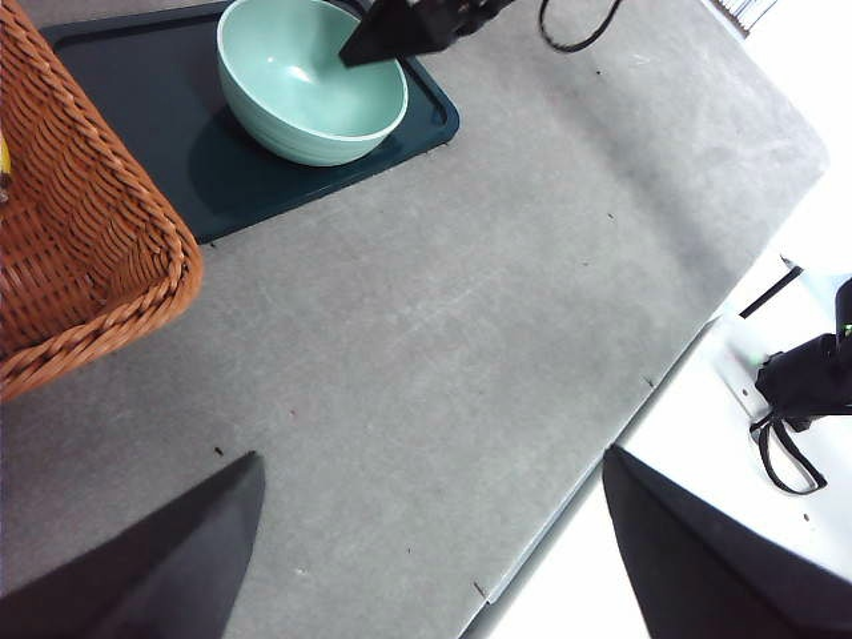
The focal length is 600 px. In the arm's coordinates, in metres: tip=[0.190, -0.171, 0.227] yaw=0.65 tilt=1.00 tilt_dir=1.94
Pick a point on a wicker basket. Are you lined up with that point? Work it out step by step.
Wicker basket: at (101, 260)
Spot straight below the gripper: (266, 611)
Offset right in the picture ≈ -0.108 m
Offset up in the picture ≈ 0.149 m
Picture right, in the arm's axes = (cos(yaw), sin(yaw)) = (cos(0.65), sin(0.65)) = (0.796, 0.605)
Picture up, in the arm's axes = (-sin(yaw), cos(yaw)) = (-0.605, 0.796)
Move = offset right * picture right + offset up * picture up = -0.108 * (0.796, 0.605) + 0.149 * (-0.605, 0.796) = (-0.176, 0.053) m
New position = tip + move = (0.190, -0.171) + (-0.176, 0.053) = (0.014, -0.118) m
Distance to move = sqrt((-0.176)^2 + 0.053^2) = 0.184 m
Lined up (within 0.02 m)? 0.184 >= 0.02, so no
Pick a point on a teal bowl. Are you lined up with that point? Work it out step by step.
Teal bowl: at (317, 112)
Spot straight below the gripper: (266, 611)
Offset right in the picture ≈ -0.016 m (measured in the arm's xy plane; from this camera angle, the point appears right of the landing spot)
Offset up in the picture ≈ 0.318 m
Picture right, in the arm's axes = (cos(yaw), sin(yaw)) = (cos(0.65), sin(0.65)) = (0.796, 0.605)
Picture up, in the arm's axes = (-sin(yaw), cos(yaw)) = (-0.605, 0.796)
Move = offset right * picture right + offset up * picture up = -0.016 * (0.796, 0.605) + 0.318 * (-0.605, 0.796) = (-0.205, 0.243) m
New position = tip + move = (0.190, -0.171) + (-0.205, 0.243) = (-0.015, 0.072) m
Distance to move = sqrt((-0.205)^2 + 0.243^2) = 0.318 m
Lined up (within 0.02 m)? 0.318 >= 0.02, so no
